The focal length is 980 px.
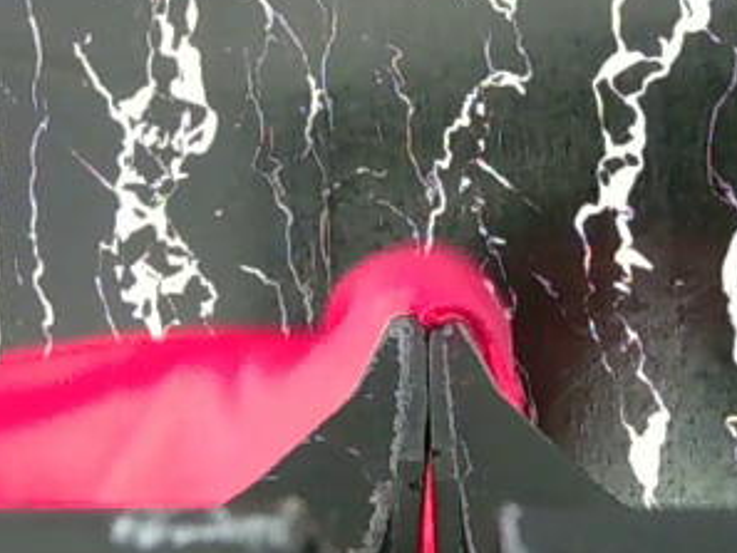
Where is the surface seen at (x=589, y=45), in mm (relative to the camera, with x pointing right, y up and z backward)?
(82, 86, -352)

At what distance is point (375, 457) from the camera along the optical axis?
3.70 inches

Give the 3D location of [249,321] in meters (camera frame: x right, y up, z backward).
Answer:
(-0.050, -0.019, -0.425)

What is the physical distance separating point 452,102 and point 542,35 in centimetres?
4.4

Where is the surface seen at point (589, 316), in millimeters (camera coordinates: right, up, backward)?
(82, -15, -358)

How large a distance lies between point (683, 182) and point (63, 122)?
0.947ft

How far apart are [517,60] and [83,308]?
235 millimetres

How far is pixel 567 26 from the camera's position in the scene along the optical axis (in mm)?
356

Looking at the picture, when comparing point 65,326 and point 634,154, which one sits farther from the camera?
point 65,326

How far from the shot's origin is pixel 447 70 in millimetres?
378

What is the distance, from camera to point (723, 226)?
334mm

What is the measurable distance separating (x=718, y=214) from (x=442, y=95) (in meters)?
0.12

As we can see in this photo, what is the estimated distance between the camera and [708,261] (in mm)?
337

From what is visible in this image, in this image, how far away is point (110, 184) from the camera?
1.494 feet

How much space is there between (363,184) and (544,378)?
0.11 meters

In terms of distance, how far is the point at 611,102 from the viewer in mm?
349

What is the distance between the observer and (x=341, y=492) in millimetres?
85

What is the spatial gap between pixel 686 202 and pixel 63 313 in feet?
0.96

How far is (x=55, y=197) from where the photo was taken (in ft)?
1.54
